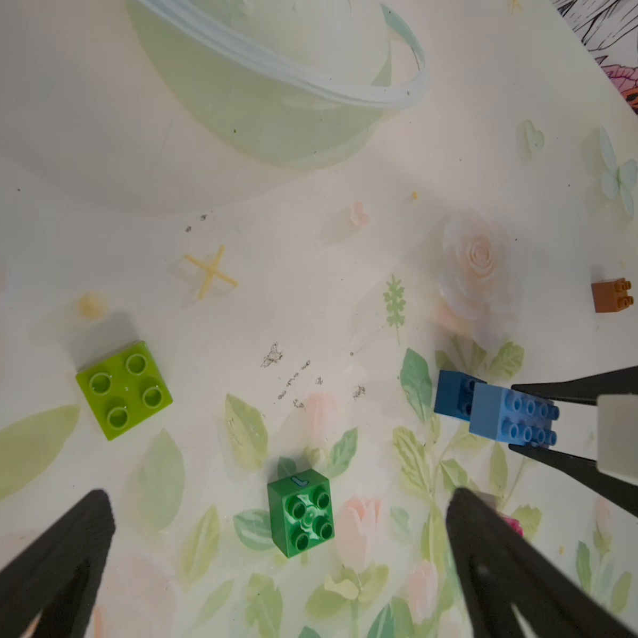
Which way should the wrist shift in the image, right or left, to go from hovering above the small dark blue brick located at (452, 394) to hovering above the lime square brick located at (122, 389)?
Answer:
left
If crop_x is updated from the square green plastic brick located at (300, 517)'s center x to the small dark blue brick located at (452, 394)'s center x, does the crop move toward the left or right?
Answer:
right
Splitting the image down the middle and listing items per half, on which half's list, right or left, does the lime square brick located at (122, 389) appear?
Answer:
left
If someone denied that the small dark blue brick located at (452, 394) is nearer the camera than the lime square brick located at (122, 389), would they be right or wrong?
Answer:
right
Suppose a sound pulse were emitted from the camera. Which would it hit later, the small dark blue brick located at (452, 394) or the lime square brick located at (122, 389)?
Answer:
the small dark blue brick
